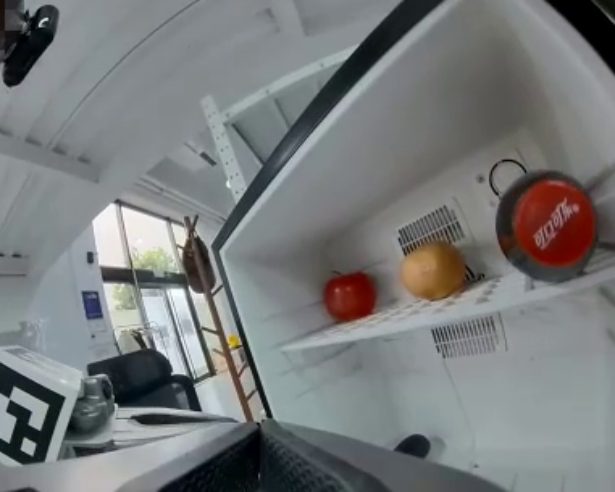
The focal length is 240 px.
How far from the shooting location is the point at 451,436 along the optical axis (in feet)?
0.932

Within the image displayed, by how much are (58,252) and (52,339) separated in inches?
42.67

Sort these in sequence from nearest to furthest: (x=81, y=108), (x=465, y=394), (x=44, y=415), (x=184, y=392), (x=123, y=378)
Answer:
1. (x=44, y=415)
2. (x=465, y=394)
3. (x=123, y=378)
4. (x=184, y=392)
5. (x=81, y=108)

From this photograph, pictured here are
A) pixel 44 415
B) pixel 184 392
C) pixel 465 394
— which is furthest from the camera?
pixel 184 392

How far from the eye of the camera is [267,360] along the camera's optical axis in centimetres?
29.5

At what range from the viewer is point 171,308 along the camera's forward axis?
446.3 cm

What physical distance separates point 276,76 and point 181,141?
830 mm

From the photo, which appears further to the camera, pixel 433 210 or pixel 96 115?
pixel 96 115

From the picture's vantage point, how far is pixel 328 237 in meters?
0.414

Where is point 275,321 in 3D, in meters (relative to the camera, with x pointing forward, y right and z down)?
(0.327, -0.044, 0.105)

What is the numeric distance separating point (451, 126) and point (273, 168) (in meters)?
0.169

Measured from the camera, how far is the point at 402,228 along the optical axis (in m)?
0.355

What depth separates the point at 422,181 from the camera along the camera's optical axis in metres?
0.317

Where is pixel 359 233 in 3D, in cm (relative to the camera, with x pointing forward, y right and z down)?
(40.0, 8.3, -2.1)

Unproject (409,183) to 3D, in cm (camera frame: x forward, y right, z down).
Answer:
(31.3, 12.9, -8.2)

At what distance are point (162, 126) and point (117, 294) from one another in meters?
3.192

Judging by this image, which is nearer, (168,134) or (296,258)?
(296,258)

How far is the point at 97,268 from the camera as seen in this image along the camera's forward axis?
117.99 inches

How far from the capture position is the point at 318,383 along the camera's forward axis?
0.323 m

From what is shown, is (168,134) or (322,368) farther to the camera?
(168,134)

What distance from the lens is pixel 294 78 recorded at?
0.800 metres

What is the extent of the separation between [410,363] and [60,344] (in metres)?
3.573

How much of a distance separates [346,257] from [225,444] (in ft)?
1.210
